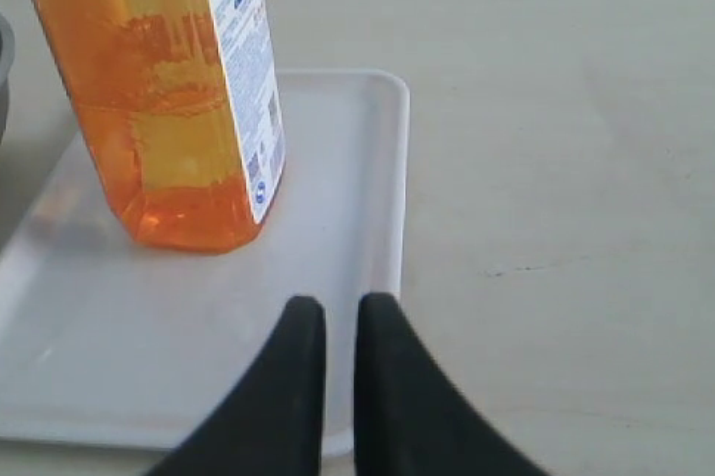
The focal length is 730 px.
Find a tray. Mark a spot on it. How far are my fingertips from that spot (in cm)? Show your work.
Where the fingertips would meet: pixel (341, 348), depth: about 12.0 cm
Tray: pixel (126, 363), depth: about 31.9 cm
Forward = object depth - fingertip depth = 31.9 - 12.0 = 19.9 cm
Right of the fingertips: about -9.5 cm
Down from the fingertips: about 5.9 cm
Straight-line distance = sqrt(forward^2 + right^2 + down^2) = sqrt(19.9^2 + (-9.5)^2 + 5.9^2) = 22.8 cm
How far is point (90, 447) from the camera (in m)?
0.290
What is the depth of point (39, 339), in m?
0.332
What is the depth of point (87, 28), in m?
0.287
